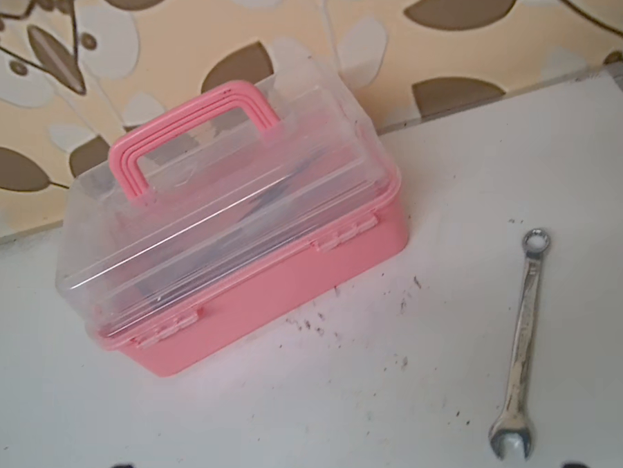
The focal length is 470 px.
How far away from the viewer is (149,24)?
1.590 ft

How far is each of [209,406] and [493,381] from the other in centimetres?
22.5

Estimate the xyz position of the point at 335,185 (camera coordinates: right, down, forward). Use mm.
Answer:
(21, -35, 355)

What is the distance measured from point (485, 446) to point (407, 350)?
8.4cm

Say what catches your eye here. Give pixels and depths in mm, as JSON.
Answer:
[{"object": "silver spanner", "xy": [521, 342], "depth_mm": 323}]

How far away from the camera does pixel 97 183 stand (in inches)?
16.41

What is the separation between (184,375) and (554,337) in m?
0.303

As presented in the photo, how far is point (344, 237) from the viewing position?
362 millimetres

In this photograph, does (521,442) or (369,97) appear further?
(369,97)

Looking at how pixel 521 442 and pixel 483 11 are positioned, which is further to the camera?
pixel 483 11

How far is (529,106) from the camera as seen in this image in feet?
1.532

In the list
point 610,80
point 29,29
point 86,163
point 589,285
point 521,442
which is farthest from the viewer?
point 86,163

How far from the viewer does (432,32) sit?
47.6 centimetres

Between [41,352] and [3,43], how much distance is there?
0.992 feet

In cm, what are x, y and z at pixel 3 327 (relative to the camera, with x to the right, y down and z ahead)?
(-35.2, 10.0, 56.1)

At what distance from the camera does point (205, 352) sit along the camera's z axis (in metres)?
0.418

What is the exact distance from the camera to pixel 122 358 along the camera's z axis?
18.07 inches

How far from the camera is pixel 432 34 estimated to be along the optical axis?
477mm
